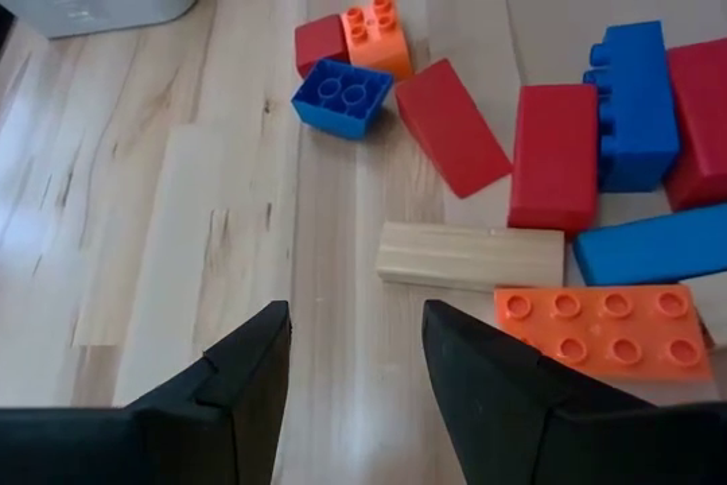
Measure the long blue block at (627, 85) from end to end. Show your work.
Real size: about 7.1 cm
Opposite edges: (618, 26), (643, 190)
Size in pixels = sqrt((643 - 618)^2 + (190 - 26)^2) = 166 px
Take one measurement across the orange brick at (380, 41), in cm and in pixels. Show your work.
Real size: about 3.1 cm
Opposite edges: (349, 49), (404, 36)
Size in pixels = sqrt((404 - 349)^2 + (49 - 36)^2) = 57 px
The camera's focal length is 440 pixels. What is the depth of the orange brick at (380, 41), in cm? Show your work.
Distance = focal length * real size / size in pixels = 440 * 3.1 / 57 = 23.9 cm
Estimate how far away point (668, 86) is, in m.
0.169
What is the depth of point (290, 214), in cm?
23.9
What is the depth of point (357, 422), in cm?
18.6
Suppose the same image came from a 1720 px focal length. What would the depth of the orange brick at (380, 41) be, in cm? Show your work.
Distance = focal length * real size / size in pixels = 1720 * 3.1 / 57 = 93.5 cm
